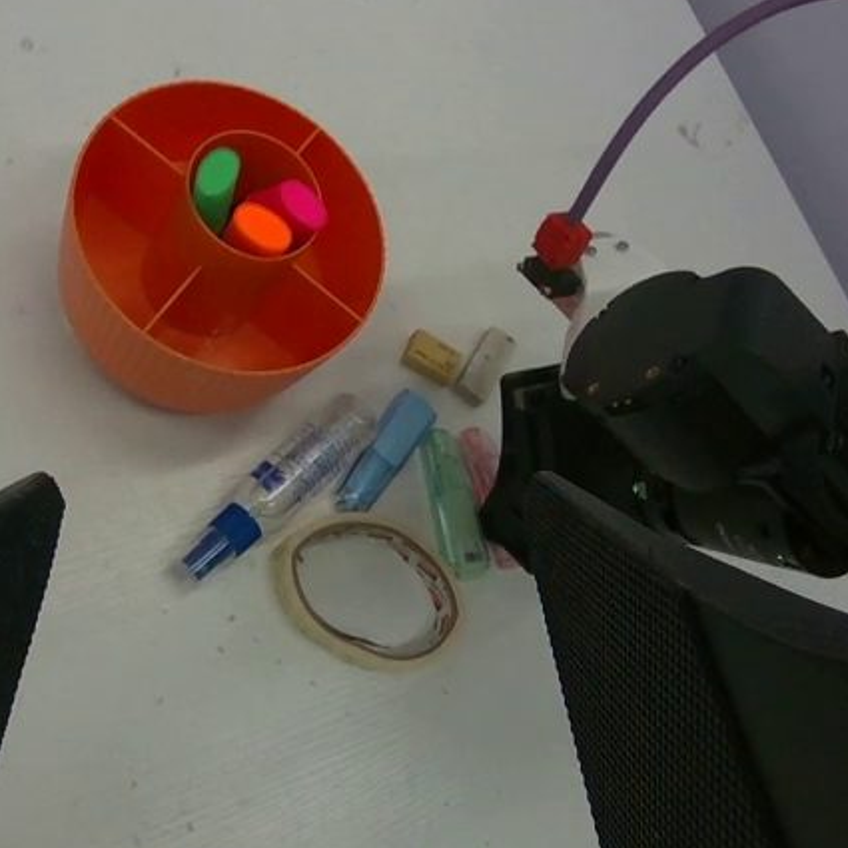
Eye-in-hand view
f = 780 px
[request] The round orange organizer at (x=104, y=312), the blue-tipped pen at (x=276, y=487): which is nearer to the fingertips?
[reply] round orange organizer
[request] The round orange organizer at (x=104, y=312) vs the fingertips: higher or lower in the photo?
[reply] higher
